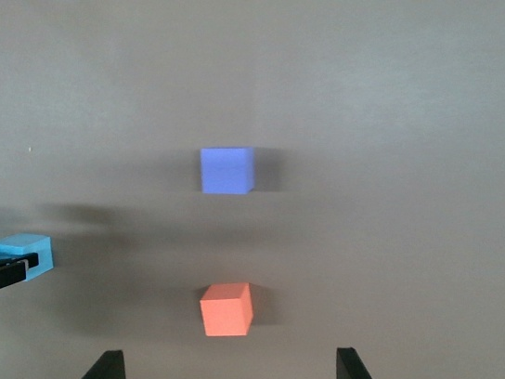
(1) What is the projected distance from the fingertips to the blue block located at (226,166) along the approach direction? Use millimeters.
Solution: about 323 millimeters
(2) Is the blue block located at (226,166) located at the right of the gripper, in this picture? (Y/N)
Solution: N
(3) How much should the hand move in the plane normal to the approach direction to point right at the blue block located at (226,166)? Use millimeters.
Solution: 23 millimeters to the left / 99 millimeters up
